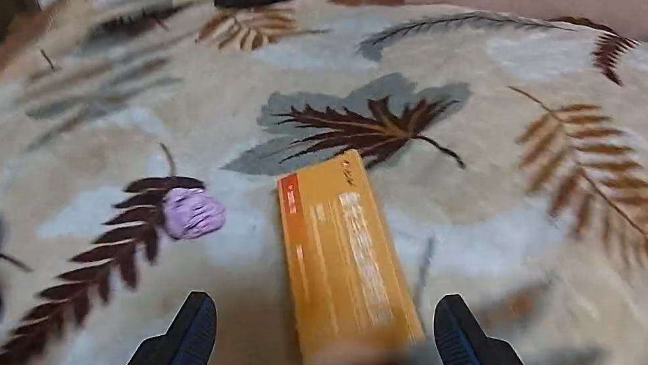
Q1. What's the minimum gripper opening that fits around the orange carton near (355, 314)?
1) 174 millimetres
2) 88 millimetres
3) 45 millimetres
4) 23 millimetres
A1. 3

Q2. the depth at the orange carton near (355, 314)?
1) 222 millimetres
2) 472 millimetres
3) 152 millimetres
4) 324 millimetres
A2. 3

